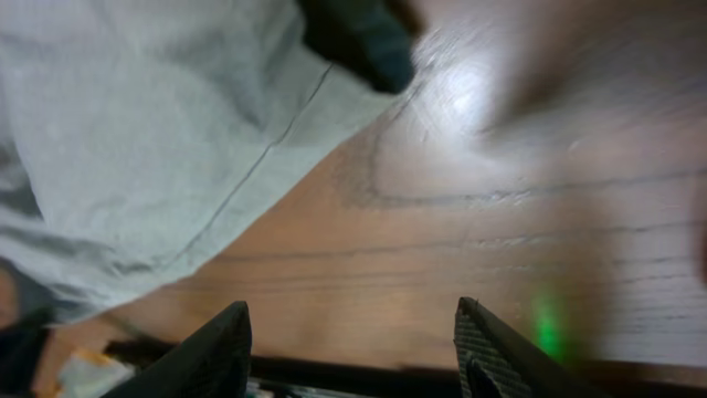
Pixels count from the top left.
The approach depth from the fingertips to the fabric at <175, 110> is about 4.9 centimeters.
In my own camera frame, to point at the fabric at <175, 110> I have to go up.
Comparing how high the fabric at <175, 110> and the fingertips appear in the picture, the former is higher.
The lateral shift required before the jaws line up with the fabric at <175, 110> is 5.9 centimeters left.
